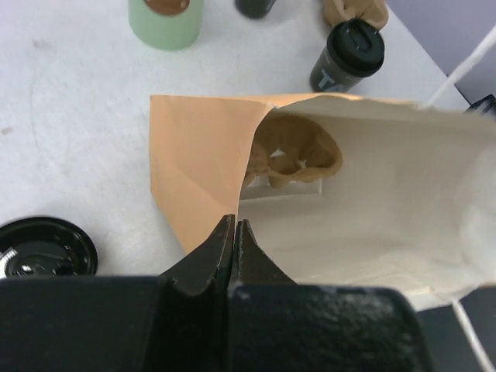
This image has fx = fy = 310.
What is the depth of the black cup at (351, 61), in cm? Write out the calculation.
True size ≈ 7.6 cm
Endpoints: (324, 48), (373, 72)
Size in pixels = sqrt((373 - 324)^2 + (72 - 48)^2) = 55 px
Distance from the camera = focal length * true size / size in pixels = 310 * 7.6 / 55 = 42.8 cm
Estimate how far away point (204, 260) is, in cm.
9.0
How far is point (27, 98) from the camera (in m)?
0.376
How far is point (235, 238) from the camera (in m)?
0.114
